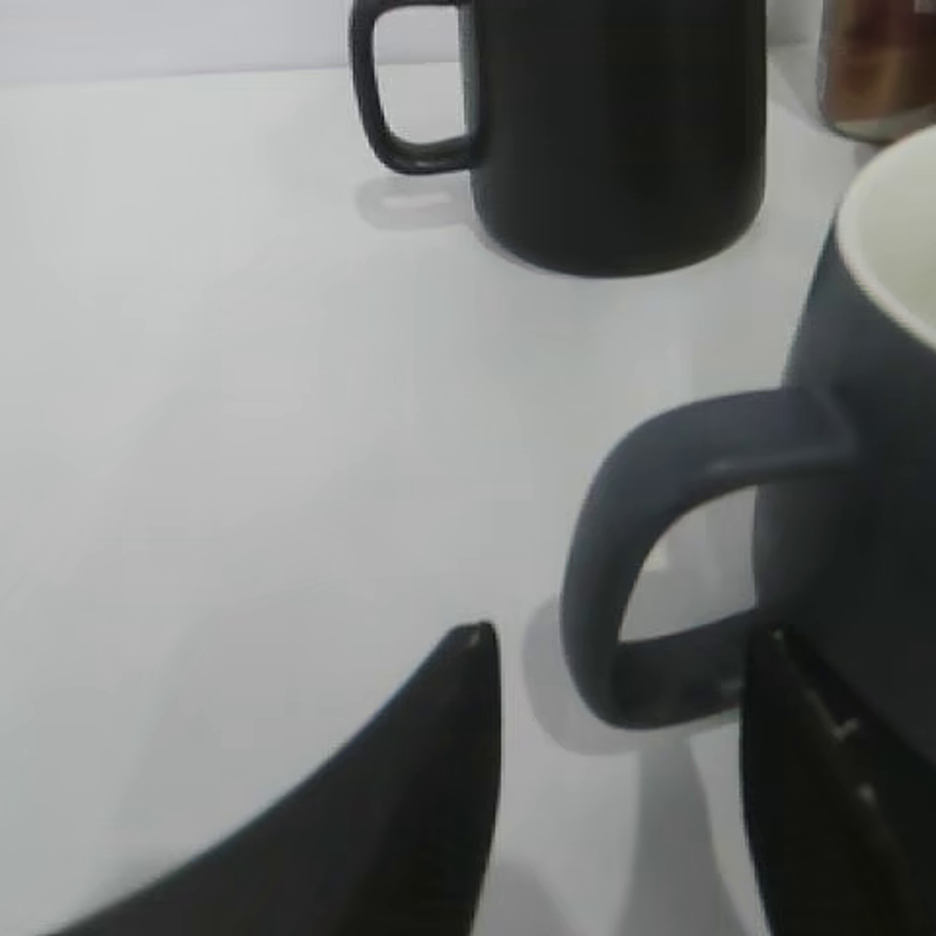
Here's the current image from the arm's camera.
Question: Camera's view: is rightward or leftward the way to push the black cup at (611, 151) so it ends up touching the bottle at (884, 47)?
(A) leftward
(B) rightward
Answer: B

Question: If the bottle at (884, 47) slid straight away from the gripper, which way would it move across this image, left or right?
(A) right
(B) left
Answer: A

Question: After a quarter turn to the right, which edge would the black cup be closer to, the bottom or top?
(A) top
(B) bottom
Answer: B

